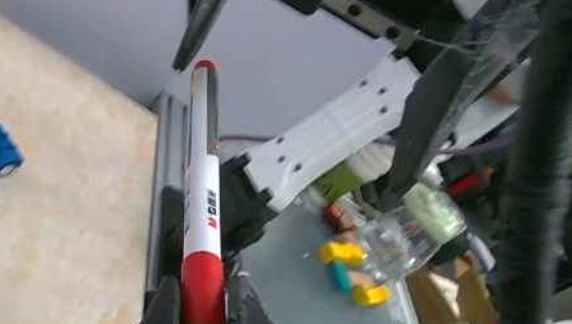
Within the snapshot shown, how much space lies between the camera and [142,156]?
74.6 cm

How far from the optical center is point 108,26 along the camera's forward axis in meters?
0.81

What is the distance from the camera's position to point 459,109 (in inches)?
8.35

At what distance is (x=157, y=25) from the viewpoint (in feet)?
2.68

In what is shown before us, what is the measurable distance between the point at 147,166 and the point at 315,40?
1.064ft

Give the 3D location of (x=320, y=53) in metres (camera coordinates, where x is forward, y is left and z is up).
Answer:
(0.887, -0.049, 0.164)

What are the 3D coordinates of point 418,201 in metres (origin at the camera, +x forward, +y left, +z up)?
(0.979, -0.220, -0.069)

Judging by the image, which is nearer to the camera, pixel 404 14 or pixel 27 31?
pixel 404 14

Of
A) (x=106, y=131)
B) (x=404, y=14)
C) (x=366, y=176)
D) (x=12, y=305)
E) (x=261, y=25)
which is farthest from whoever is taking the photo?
(x=366, y=176)

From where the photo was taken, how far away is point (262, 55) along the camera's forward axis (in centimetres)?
87.6

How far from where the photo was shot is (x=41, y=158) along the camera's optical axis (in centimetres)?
59.9

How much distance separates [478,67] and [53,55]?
65.7 centimetres

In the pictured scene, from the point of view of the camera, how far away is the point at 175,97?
0.91 metres

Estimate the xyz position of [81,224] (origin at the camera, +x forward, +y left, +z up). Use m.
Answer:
(0.583, 0.224, -0.067)

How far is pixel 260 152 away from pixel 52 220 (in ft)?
0.76

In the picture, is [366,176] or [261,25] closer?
[261,25]

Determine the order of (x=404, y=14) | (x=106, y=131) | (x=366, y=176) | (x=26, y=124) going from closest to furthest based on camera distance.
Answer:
1. (x=404, y=14)
2. (x=26, y=124)
3. (x=106, y=131)
4. (x=366, y=176)

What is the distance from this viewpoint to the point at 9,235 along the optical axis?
500mm

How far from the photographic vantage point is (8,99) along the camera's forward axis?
2.029 ft

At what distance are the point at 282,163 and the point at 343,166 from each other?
17.34 inches

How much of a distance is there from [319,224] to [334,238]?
0.124ft

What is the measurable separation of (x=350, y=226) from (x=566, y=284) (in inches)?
160.55

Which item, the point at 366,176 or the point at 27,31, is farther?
the point at 366,176
